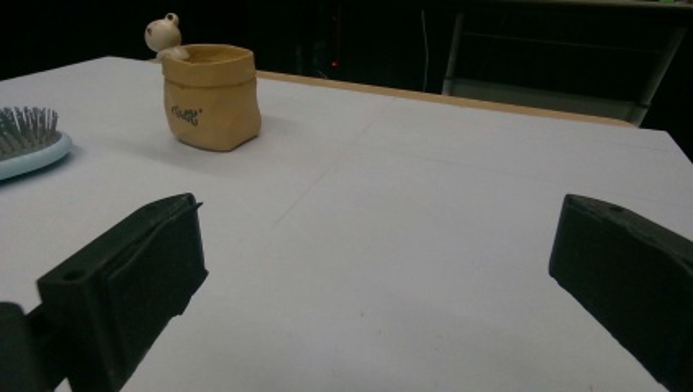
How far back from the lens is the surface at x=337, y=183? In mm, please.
Around 276mm
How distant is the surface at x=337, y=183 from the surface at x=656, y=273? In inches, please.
Around 8.7in
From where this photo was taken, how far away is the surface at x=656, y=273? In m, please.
Around 0.065m
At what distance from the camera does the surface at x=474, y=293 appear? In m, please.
Around 0.189m
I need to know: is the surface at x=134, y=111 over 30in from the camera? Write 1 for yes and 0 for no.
0
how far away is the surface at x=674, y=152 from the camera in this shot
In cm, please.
Around 34.6cm
